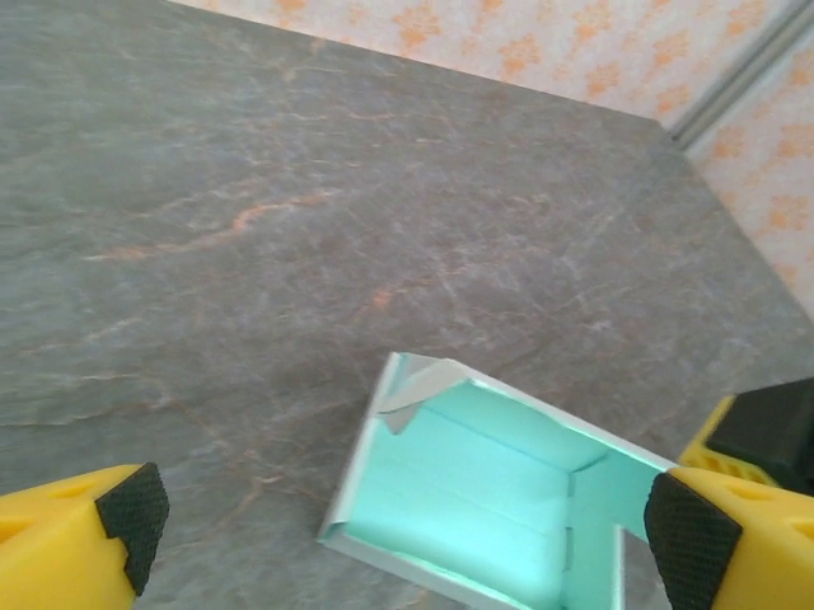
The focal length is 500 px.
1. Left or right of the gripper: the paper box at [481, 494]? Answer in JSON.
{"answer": "right"}
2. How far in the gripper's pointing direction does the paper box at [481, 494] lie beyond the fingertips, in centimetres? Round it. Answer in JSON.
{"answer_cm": 15}
